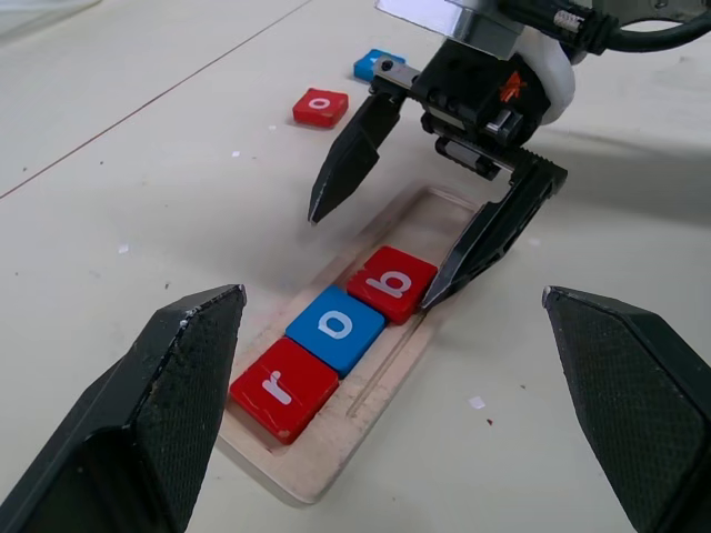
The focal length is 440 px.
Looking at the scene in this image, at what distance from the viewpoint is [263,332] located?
0.18 metres

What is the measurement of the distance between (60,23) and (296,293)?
0.38 meters

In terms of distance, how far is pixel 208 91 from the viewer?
306mm

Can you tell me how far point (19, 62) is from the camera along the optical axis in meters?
0.33

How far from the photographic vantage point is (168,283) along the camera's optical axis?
0.640 feet

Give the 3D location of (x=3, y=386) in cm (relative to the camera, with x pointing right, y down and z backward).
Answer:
(-13.2, 4.4, -16.2)

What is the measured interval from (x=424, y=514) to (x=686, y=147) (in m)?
0.27

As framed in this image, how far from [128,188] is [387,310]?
0.16m

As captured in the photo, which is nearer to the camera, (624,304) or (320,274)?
(624,304)

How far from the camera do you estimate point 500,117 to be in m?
0.17

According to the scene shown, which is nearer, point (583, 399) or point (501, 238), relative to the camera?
point (583, 399)

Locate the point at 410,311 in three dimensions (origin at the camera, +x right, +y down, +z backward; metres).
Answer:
(0.023, 0.017, -0.183)

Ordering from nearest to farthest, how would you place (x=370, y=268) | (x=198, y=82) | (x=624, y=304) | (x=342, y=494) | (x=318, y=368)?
(x=624, y=304), (x=342, y=494), (x=318, y=368), (x=370, y=268), (x=198, y=82)

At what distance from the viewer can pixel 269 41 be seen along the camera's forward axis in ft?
1.17

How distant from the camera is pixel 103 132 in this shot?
27.7cm

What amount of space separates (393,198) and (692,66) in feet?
0.94

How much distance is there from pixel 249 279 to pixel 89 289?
71 millimetres

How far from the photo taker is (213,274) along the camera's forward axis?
19.9 cm

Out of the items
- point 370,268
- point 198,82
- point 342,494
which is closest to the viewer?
point 342,494

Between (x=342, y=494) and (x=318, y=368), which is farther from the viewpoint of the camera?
(x=318, y=368)

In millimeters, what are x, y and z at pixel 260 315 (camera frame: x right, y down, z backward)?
(-40, 19, -184)

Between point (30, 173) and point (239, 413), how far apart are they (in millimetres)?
203

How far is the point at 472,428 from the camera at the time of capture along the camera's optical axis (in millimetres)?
155
